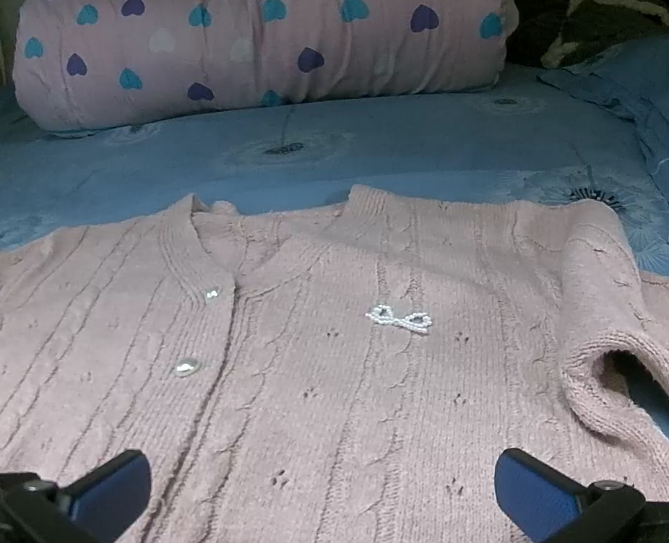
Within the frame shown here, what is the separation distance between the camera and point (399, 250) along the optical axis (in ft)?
1.130

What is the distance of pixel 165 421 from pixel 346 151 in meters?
0.447

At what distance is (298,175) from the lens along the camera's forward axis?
53.7cm

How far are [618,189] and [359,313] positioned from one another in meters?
0.285

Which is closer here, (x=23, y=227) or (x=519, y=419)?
(x=519, y=419)

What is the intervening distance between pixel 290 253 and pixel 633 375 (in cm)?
22.4

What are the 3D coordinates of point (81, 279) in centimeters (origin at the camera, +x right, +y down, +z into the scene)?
(-18.9, 0.2, 37.1)

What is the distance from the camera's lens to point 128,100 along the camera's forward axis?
2.729 ft

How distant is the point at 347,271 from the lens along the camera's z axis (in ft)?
1.065

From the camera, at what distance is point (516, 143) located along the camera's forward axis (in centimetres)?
56.9

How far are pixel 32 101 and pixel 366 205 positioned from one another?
773 millimetres

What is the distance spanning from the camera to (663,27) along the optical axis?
0.861m

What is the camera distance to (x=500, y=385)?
0.229 m

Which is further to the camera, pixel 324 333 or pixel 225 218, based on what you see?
pixel 225 218

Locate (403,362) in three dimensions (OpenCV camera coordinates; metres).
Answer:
(0.032, 0.042, 0.248)

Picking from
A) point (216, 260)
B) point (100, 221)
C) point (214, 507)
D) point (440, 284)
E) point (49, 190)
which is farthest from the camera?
point (49, 190)

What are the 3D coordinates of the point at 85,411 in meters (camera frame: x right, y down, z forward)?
(-0.126, 0.069, 0.245)

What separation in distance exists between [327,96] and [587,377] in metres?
0.714

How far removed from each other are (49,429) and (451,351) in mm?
205

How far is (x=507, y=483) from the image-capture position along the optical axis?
0.122 meters

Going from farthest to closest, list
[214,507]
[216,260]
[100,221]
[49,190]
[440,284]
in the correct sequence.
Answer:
[49,190]
[100,221]
[216,260]
[440,284]
[214,507]

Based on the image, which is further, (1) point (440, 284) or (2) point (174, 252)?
(2) point (174, 252)

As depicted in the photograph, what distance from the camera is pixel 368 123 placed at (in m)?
0.706
